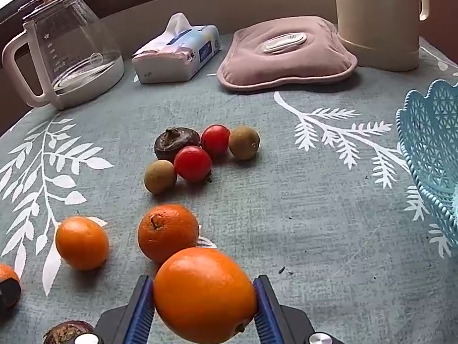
What's the orange at <205, 298>'s width? Give it in inches. Number only.
1.4
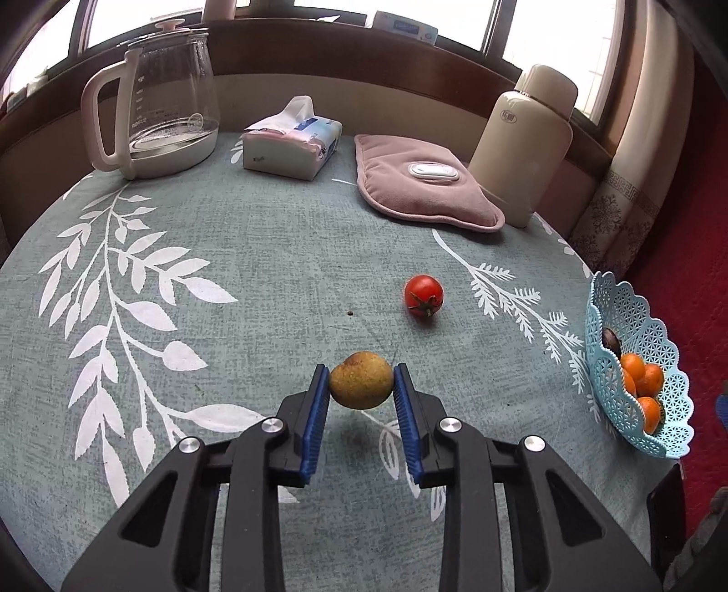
What's the brown-yellow fruit at <362, 381>'s width? Give it in inches. Number only.
1.1
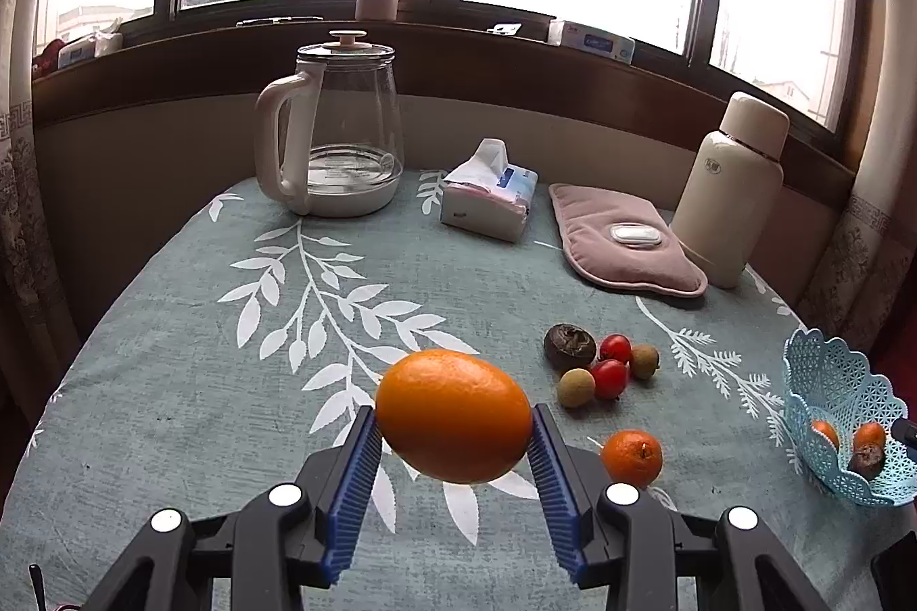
What's the tissue pack at <485, 193>'s width? Give it in inches. Number only.
3.9
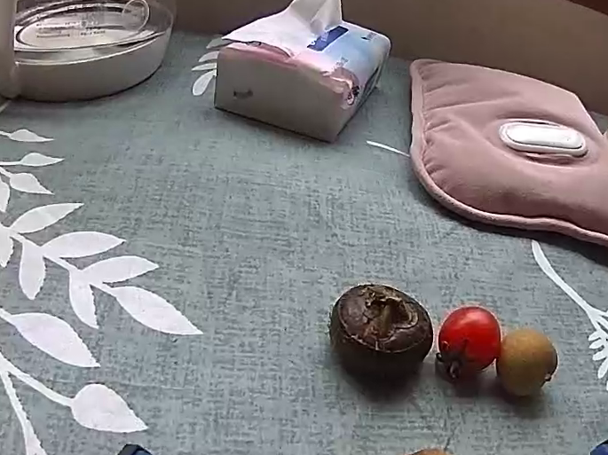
What's the dark brown fruit at <380, 329>'s width? Give it in inches. Number only.
1.6
